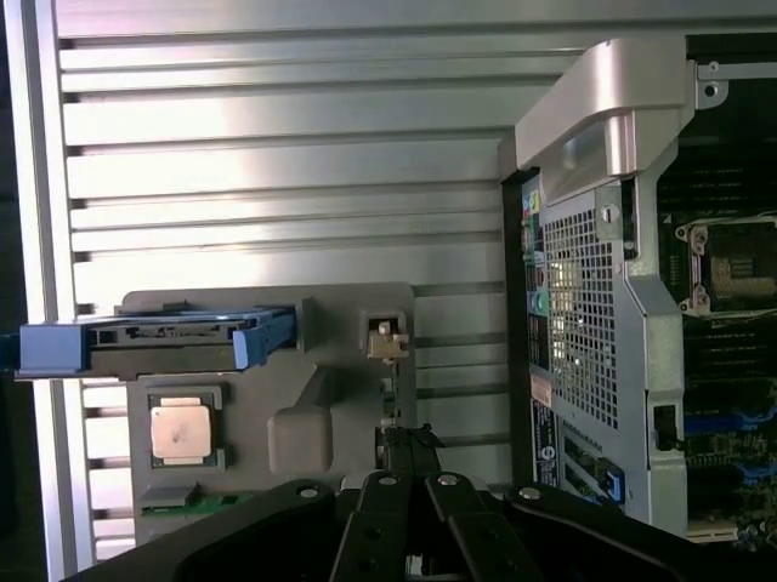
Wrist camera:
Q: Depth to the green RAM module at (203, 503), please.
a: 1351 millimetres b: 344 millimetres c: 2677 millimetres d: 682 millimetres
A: b
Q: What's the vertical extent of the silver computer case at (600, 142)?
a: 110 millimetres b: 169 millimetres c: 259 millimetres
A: b
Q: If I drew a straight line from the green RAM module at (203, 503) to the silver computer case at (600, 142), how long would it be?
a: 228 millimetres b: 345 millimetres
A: b
